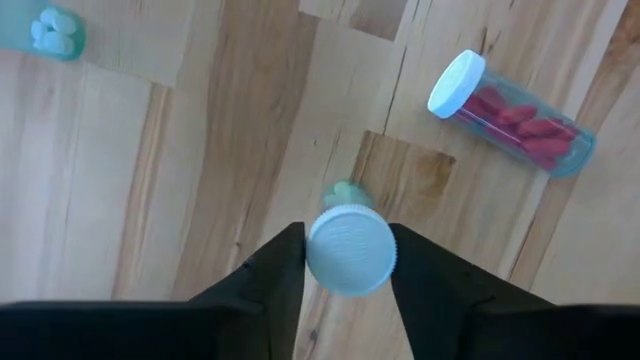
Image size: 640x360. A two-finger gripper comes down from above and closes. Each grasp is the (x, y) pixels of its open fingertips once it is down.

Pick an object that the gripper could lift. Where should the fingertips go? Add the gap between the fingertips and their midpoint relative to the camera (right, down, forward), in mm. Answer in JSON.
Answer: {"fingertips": [[475, 166], [540, 74]], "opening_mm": 49, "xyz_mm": [85, -28, 147]}

